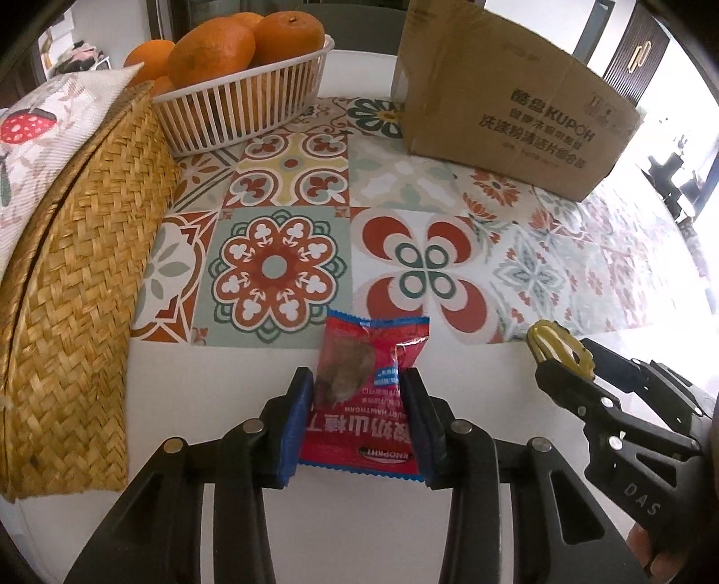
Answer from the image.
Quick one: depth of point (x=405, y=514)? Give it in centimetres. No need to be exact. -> 11 centimetres from the camera.
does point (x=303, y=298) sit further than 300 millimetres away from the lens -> No
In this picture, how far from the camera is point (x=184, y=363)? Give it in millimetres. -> Approximately 128 millimetres.
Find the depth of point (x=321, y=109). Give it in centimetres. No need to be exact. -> Looks like 24 centimetres.
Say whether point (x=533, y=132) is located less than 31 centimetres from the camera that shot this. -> Yes
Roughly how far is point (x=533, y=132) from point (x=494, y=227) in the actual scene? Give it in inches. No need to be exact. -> 4 inches
